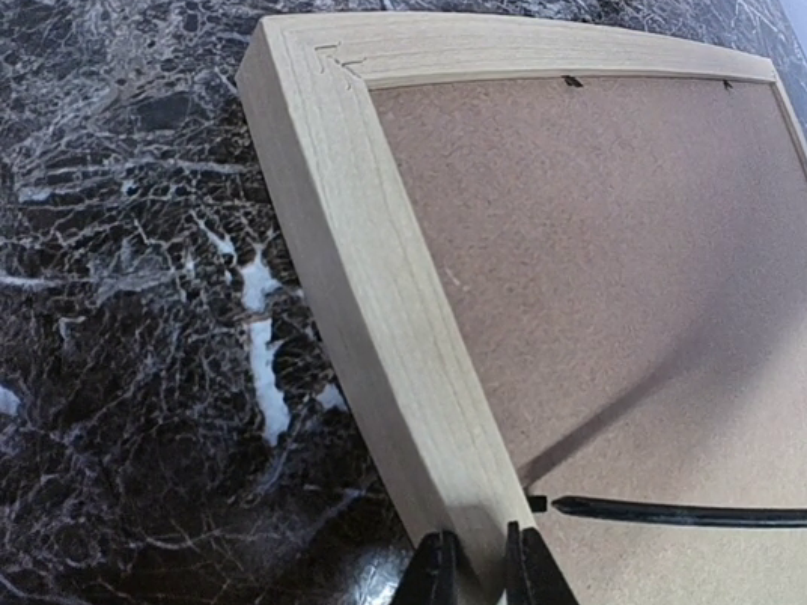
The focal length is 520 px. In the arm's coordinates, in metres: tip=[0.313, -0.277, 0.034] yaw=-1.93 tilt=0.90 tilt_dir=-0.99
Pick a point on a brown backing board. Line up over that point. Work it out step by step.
Brown backing board: pixel (624, 234)
Going straight down, the gripper lands at: (480, 550)
Offset right in the picture ≈ 0.058 m
Offset up in the picture ≈ 0.078 m
Picture right, in the arm's axes = (cos(yaw), sin(yaw)) = (cos(-1.93), sin(-1.93)) = (-0.352, -0.936)
Picture up, in the arm's axes = (-sin(yaw), cos(yaw)) = (0.936, -0.352)
Move = offset right × picture right + offset up × picture up = 0.058 × (-0.352, -0.936) + 0.078 × (0.936, -0.352) = (0.053, -0.082) m
Target = tip + move = (0.313, -0.277) + (0.053, -0.082) = (0.366, -0.359) m
Length of the move = √(0.053² + (-0.082)²) = 0.098 m
Lined up before moving (within 0.02 m)? 0.098 ≥ 0.02, so no
